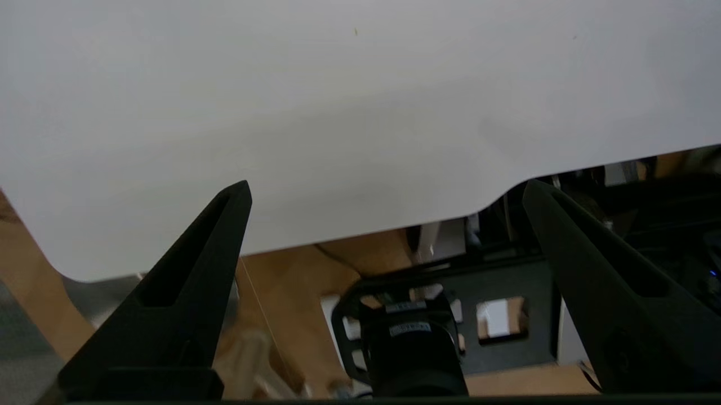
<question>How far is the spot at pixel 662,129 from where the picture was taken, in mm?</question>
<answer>297</answer>
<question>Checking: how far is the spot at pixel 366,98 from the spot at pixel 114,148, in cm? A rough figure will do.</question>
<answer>21</answer>
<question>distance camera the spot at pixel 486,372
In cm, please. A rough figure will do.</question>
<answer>42</answer>
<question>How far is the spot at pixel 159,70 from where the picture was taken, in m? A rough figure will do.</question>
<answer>0.27</answer>
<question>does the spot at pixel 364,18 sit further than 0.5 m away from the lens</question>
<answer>no</answer>
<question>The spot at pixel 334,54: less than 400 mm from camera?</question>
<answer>yes</answer>
